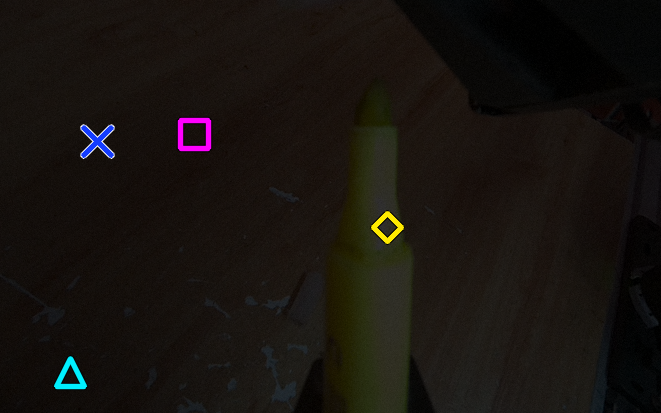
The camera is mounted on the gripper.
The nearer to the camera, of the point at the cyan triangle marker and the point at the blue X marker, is the point at the cyan triangle marker.
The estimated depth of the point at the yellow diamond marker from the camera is 6.2 cm.
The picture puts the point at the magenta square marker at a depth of 34.8 cm.
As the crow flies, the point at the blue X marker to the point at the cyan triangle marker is 17.4 cm.
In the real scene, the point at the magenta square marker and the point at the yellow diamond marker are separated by 32.4 cm, point to point.
